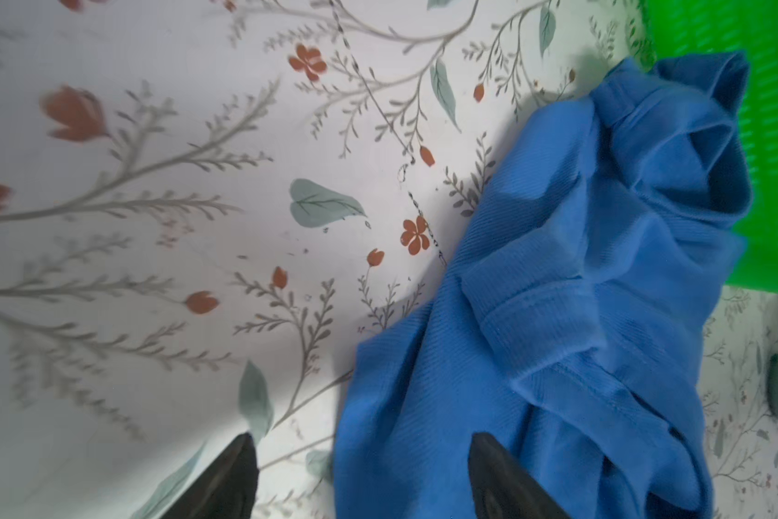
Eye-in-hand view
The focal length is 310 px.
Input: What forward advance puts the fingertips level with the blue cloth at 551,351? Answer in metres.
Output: Around 0.04 m.
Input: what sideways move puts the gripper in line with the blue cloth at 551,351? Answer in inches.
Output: 3 in right.
